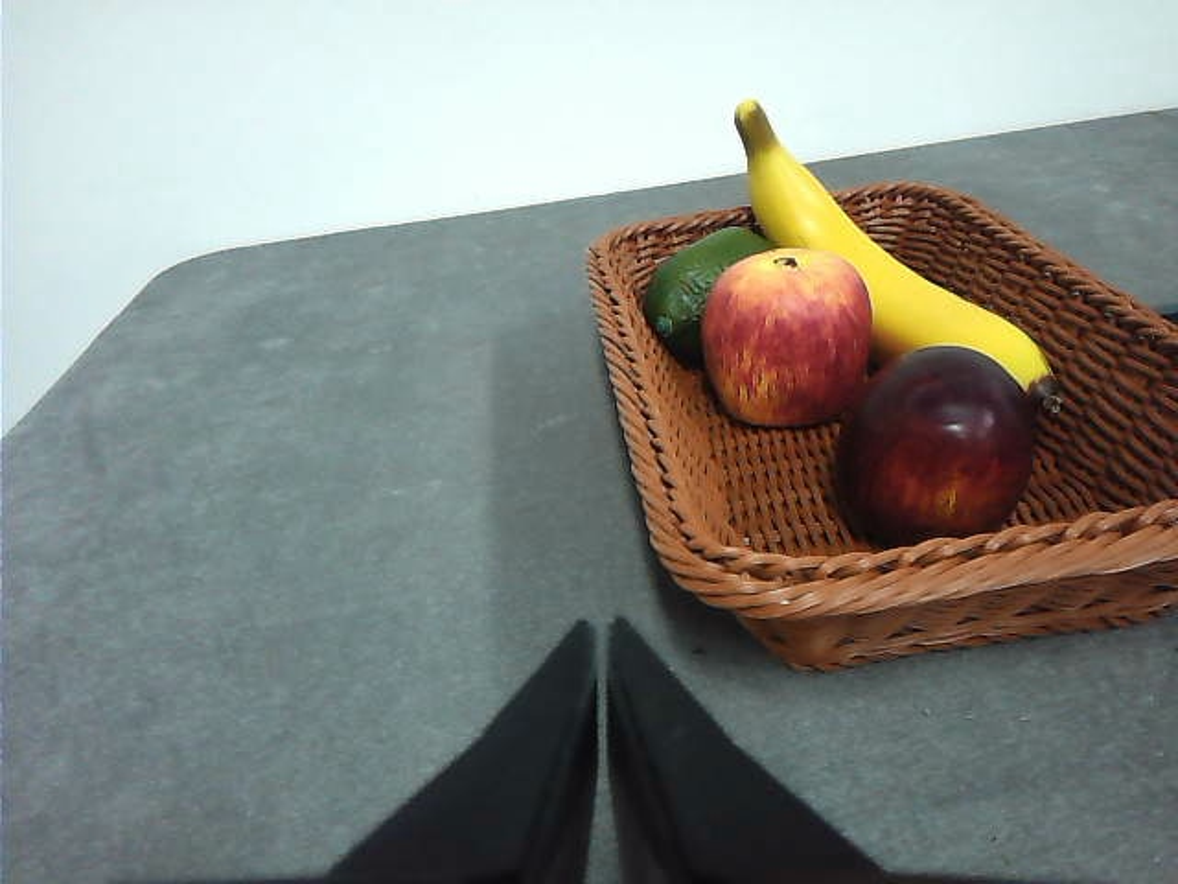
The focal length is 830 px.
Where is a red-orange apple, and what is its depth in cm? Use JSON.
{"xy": [786, 314], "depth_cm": 32.0}
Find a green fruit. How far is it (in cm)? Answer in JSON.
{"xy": [676, 293], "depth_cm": 38.5}
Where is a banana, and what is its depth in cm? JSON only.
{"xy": [913, 312], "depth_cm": 35.1}
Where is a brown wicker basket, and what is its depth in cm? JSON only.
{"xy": [750, 533], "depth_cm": 30.5}
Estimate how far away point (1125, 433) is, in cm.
29.4
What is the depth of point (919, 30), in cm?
67.8
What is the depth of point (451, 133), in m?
0.673
